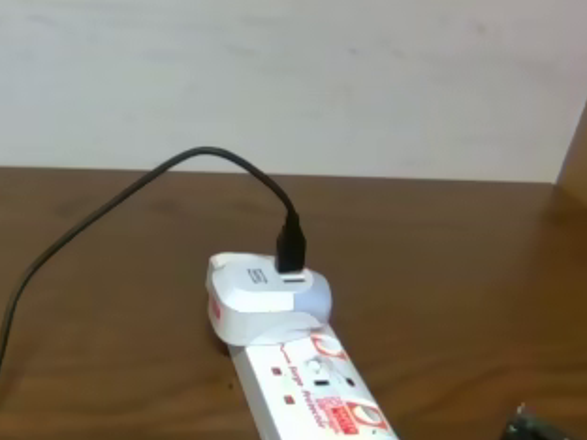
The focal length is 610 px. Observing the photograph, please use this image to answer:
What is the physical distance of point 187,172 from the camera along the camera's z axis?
62.4cm

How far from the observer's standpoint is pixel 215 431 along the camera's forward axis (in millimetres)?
319

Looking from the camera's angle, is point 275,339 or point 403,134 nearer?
point 275,339

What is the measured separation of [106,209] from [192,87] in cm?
16.5

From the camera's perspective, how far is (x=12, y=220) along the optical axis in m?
0.476

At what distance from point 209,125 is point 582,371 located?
1.239 ft

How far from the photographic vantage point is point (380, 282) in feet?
1.620

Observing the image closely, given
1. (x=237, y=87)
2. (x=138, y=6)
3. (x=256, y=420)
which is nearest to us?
(x=256, y=420)

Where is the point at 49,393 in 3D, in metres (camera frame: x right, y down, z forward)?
(-0.134, 0.096, 0.315)

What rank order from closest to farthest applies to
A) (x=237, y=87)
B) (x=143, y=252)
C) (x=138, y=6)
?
(x=143, y=252) → (x=138, y=6) → (x=237, y=87)

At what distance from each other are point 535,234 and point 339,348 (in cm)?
32.9

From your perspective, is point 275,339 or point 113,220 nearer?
point 275,339

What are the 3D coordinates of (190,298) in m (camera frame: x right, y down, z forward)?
(-0.073, 0.055, 0.425)

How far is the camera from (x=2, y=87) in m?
0.531

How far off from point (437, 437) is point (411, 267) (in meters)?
0.189

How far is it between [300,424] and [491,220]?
397mm

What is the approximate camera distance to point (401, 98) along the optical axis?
26.37 inches

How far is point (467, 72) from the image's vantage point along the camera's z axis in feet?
2.231

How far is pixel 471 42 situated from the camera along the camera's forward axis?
665 millimetres

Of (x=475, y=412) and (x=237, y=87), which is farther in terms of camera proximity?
(x=237, y=87)

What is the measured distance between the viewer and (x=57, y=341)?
1.169ft

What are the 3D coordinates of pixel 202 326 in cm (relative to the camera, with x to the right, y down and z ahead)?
(-6.1, 7.1, 40.0)

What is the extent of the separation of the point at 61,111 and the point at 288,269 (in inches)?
12.54
